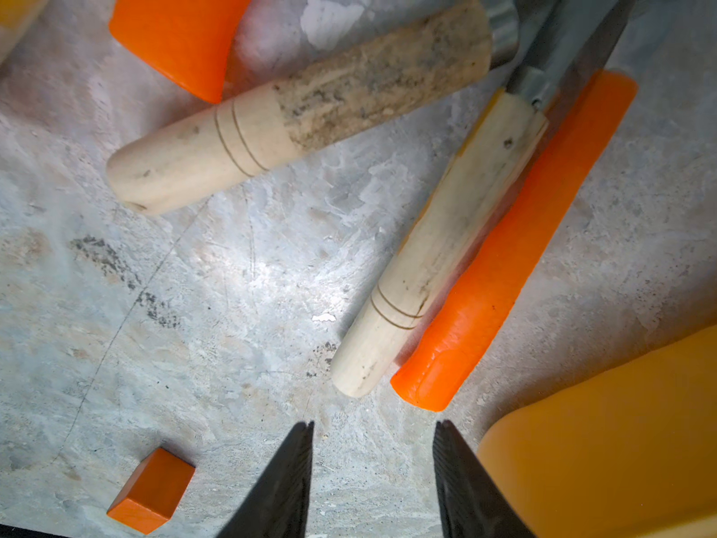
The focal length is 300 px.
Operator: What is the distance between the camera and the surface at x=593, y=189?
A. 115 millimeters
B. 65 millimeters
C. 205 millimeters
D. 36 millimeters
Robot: A.
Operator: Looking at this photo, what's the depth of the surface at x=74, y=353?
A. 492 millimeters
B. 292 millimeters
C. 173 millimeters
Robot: C.
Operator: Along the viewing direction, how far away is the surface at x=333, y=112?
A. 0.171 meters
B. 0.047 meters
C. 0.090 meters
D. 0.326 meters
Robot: C.
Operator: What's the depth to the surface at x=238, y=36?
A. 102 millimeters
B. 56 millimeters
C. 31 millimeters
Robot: A.
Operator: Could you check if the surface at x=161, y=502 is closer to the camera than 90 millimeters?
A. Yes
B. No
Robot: B.
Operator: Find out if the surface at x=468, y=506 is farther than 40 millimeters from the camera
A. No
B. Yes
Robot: B.
